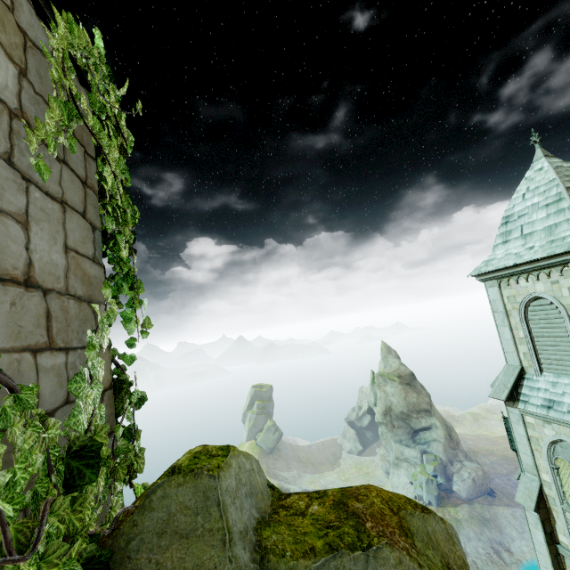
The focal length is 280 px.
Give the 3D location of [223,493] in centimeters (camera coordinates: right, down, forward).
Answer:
(-35, 120, 163)

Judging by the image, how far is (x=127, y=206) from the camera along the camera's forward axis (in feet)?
8.61

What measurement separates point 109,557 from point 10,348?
1.16 metres

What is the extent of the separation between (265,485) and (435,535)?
47.5 inches

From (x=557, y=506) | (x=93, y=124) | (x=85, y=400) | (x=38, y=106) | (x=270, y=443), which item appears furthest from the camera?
(x=270, y=443)

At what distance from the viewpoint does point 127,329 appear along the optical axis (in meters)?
2.80

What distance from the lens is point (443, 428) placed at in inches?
2375

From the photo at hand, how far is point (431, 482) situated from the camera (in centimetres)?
5169

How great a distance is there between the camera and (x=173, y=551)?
1491mm

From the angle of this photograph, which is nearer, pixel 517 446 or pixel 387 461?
pixel 517 446

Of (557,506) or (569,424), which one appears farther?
(557,506)

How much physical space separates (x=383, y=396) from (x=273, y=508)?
7142 cm

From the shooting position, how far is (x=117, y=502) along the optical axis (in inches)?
82.8

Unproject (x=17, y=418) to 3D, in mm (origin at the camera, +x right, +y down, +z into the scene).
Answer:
(-1240, 617, 1320)

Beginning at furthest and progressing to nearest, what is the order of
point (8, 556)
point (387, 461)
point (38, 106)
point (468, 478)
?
point (387, 461), point (468, 478), point (38, 106), point (8, 556)

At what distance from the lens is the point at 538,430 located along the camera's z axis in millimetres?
12875

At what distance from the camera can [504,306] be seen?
14.4 metres

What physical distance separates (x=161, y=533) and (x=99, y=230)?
240 cm

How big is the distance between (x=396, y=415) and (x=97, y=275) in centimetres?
7280

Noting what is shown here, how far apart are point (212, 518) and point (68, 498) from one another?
0.72 metres

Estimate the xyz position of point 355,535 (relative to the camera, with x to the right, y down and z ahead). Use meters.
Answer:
(0.41, 1.47, 1.67)

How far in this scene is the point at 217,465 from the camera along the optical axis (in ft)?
5.68

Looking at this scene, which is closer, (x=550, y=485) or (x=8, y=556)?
(x=8, y=556)
